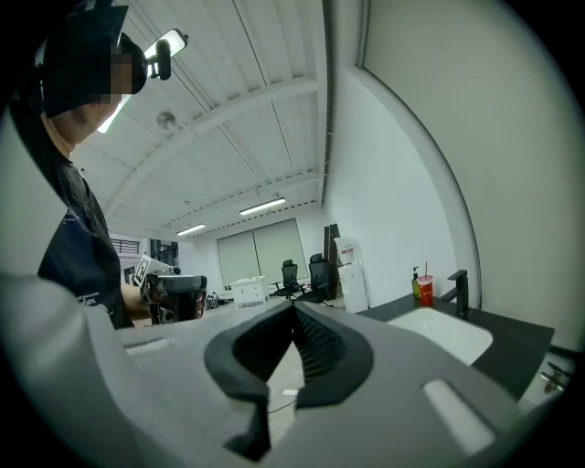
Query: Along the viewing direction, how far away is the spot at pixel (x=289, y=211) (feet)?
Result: I'd estimate 14.3 feet.
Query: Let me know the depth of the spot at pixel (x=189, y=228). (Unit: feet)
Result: 11.3 feet.
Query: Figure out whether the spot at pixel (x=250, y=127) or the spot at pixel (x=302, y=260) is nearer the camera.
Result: The spot at pixel (x=250, y=127) is closest.
